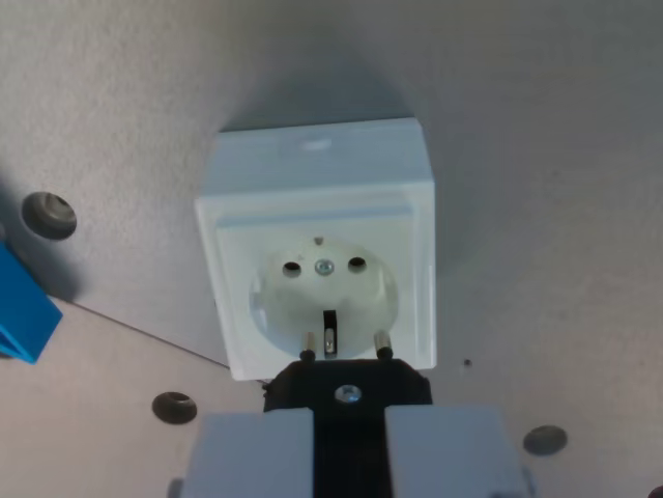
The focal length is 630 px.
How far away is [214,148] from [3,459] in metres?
0.18

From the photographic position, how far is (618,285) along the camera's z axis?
0.22m

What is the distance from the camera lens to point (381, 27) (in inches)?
7.05

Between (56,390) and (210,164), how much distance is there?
134mm

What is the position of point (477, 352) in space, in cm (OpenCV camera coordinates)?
(5.4, 3.3, 24.0)

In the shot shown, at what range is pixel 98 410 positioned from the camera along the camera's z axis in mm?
257

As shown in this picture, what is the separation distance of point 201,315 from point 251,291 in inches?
2.81

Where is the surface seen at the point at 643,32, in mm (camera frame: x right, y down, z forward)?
(87, -66, 179)

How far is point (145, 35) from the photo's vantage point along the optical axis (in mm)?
181

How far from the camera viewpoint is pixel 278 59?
18.4 cm

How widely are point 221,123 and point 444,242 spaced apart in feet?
0.27

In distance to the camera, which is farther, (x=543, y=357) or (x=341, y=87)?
(x=543, y=357)

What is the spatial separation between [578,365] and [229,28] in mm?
174

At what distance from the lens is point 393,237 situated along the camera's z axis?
0.16 metres

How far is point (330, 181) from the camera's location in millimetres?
159

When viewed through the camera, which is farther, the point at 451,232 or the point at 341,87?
the point at 451,232

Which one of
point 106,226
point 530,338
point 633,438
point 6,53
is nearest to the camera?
point 6,53

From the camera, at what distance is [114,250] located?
21.8 cm

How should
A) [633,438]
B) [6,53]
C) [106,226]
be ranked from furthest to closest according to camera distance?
[633,438] > [106,226] > [6,53]

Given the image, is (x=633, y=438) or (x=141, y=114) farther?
(x=633, y=438)

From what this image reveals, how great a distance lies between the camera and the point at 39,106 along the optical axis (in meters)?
0.19

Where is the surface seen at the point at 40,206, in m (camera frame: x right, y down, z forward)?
(-0.096, -0.019, 0.210)

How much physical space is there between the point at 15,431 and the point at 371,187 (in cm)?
19.9
